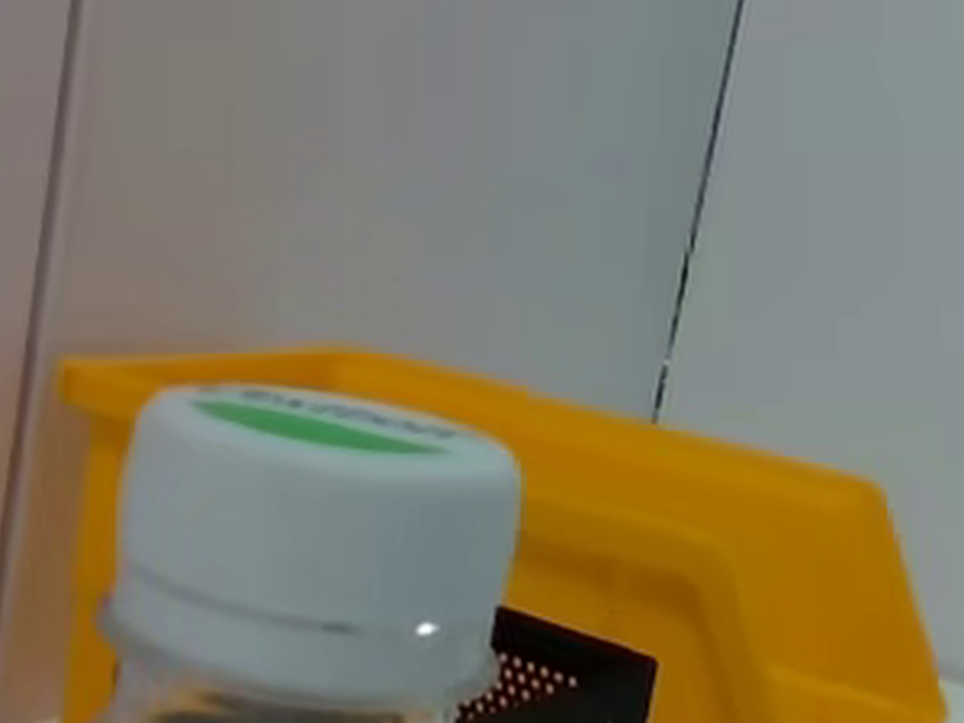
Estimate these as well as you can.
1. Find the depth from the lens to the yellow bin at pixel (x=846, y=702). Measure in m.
0.554m
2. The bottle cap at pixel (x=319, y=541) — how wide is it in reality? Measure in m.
0.030m
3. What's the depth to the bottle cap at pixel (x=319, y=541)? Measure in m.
0.146m
